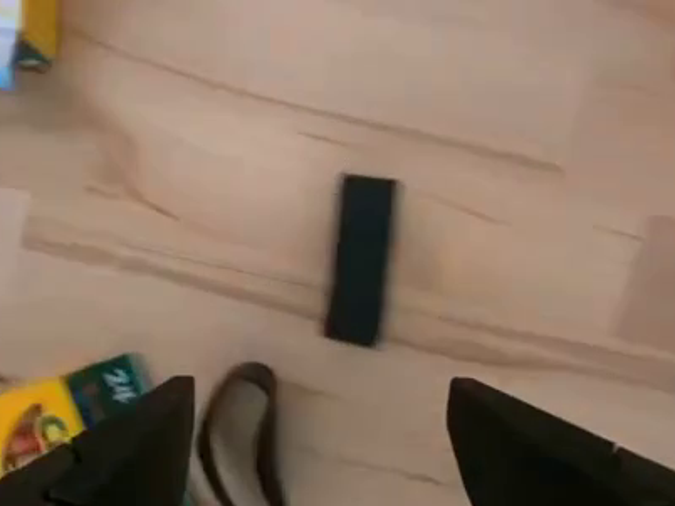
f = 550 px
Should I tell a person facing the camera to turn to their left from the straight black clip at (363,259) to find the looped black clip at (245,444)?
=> no
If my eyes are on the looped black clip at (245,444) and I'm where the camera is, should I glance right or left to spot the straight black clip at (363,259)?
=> right
